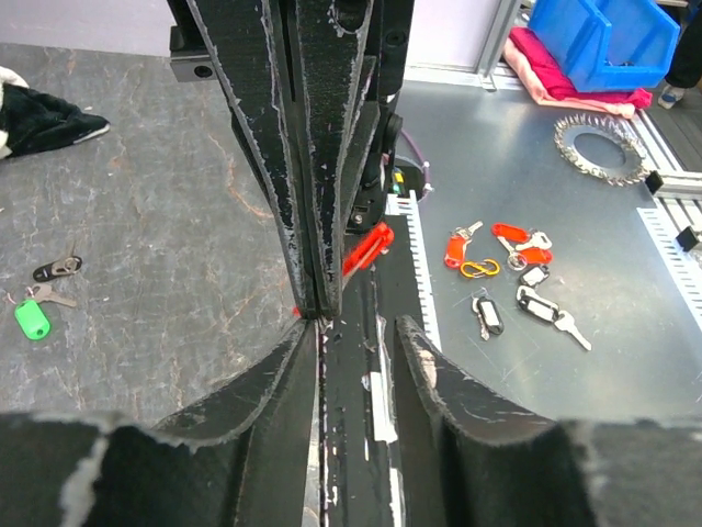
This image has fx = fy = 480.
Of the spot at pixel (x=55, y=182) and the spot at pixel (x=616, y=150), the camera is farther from the spot at pixel (x=616, y=150).
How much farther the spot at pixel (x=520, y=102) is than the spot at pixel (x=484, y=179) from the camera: 131 mm.
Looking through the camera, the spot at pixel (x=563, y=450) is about 32 mm away.
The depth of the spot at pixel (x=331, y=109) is 112 mm.
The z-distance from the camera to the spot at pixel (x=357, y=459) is 434 mm.
